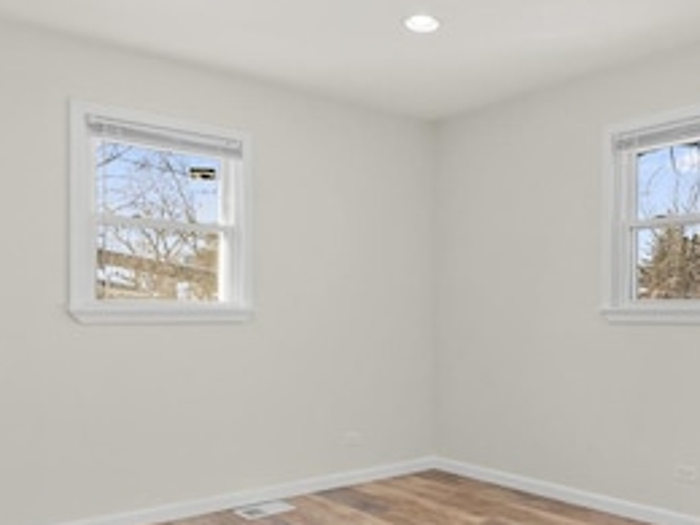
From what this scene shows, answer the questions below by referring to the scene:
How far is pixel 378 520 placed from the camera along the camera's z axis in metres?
3.79

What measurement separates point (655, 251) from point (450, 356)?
1718 millimetres

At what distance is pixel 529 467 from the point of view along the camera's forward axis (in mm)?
4358

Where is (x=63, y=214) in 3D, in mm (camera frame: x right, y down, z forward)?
(-1415, -234, 3800)

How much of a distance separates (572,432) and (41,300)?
9.83 ft

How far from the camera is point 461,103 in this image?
4.79 metres

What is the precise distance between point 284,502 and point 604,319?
218 cm

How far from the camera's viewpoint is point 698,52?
11.5ft

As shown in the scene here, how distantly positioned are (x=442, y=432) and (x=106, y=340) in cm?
242

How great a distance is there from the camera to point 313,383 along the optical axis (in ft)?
15.0

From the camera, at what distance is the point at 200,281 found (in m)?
4.31

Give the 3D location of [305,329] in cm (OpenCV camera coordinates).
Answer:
(-25, 44, 458)

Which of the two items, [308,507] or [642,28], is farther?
[308,507]

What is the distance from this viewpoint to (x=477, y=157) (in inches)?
191

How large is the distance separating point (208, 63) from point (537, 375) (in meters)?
2.71

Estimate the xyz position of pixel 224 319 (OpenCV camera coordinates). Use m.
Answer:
(-0.70, 0.34, 4.25)

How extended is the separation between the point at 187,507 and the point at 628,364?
2.58 meters

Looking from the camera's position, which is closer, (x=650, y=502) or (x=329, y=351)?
(x=650, y=502)

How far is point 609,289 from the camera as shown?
393 cm

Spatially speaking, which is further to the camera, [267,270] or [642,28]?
[267,270]

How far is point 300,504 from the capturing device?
4.15 m
